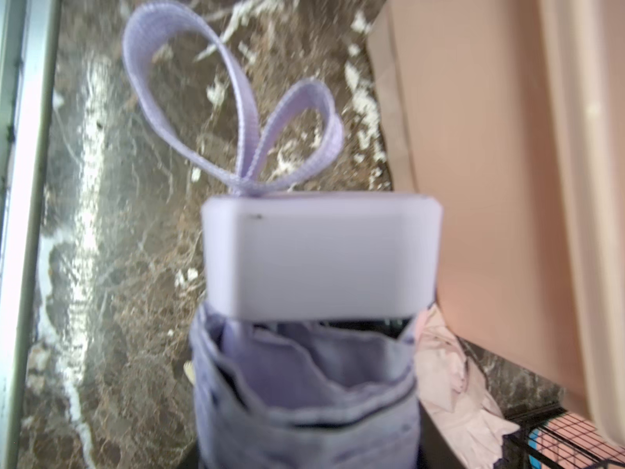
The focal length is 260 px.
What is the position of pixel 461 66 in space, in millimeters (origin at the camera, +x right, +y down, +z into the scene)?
(82, -86, 148)

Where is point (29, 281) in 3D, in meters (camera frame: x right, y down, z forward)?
(-0.163, 0.026, 0.145)

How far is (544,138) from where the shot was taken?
119mm

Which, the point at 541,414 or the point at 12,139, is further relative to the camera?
the point at 541,414

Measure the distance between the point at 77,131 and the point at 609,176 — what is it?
26.2 centimetres

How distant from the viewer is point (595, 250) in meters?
0.108

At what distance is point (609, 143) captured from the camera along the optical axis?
0.333 ft

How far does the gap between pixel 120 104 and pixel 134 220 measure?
0.068 metres

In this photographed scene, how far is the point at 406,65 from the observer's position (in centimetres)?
18.7

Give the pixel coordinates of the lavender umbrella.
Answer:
(297,366)

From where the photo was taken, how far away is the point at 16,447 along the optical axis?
14.3cm

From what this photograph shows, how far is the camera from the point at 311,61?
0.700ft

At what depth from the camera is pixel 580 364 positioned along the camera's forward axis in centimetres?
12.9

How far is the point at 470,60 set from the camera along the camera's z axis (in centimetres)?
14.2

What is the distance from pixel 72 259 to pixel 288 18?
218mm

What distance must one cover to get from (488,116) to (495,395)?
0.314m

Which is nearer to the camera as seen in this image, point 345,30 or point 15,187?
point 15,187
